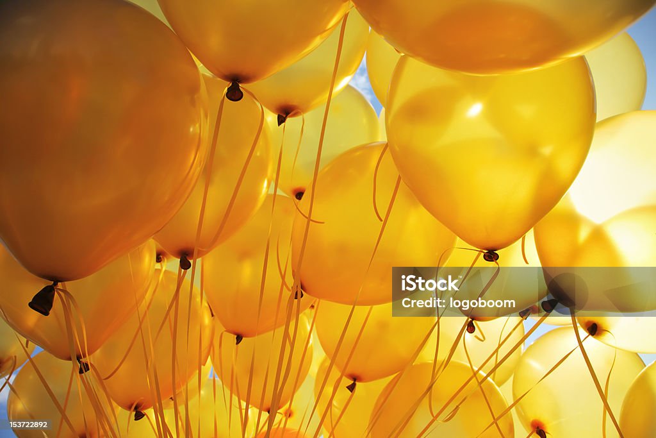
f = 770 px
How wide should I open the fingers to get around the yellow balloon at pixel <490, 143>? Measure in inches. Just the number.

10.2

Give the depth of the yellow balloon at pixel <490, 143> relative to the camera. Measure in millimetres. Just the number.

980

